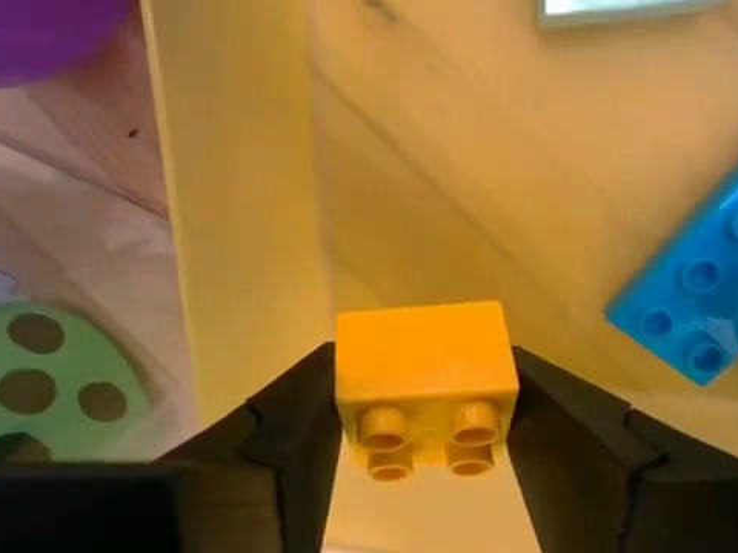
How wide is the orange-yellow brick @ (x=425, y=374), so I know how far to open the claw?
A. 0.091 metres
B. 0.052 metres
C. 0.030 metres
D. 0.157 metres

C. 0.030 metres

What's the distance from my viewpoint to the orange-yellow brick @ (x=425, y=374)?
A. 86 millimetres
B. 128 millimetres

A. 86 millimetres

